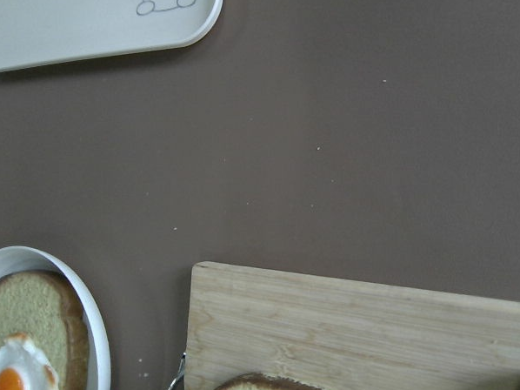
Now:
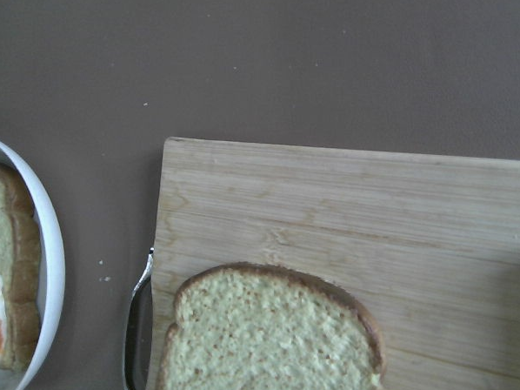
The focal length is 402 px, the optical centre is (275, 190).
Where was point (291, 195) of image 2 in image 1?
[295, 318]
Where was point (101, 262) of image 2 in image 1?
[140, 360]
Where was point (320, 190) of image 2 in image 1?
[318, 315]
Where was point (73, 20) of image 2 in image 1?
[114, 155]
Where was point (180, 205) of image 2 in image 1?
[206, 321]
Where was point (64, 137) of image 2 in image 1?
[108, 252]
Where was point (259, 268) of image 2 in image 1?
[272, 383]
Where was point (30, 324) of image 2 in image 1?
out of view
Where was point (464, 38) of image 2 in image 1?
[426, 193]
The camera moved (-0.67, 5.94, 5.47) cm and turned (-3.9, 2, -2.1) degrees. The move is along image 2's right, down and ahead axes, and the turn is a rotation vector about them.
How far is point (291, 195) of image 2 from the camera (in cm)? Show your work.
In image 1: (295, 318)
Lens distortion: small
Corrected for the turn = (295, 318) rotated by (3.9, -2, 2.1) degrees = (277, 289)
Shift in y = 289 - 195 = 94 px
Pixels from centre = 289 - 190 = 99 px
Depth = (focal length * move down - pixels from centre * move ahead) / shift = (402 * 5.94 - 99 * 5.47) / 94 = (2387.88 - 541.53) / 94 = 1846.35 / 94 = 19.6 cm
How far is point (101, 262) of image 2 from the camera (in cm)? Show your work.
In image 1: (140, 360)
Lens distortion: small
Corrected for the turn = (140, 360) rotated by (3.9, -2, 2.1) degrees = (122, 325)
Shift in y = 325 - 262 = 63 px
Pixels from centre = 325 - 190 = 135 px
Depth = (focal length * move down - pixels from centre * move ahead) / shift = (402 * 5.94 - 135 * 5.47) / 63 = (2387.88 - 738.45) / 63 = 1649.43 / 63 = 26.2 cm
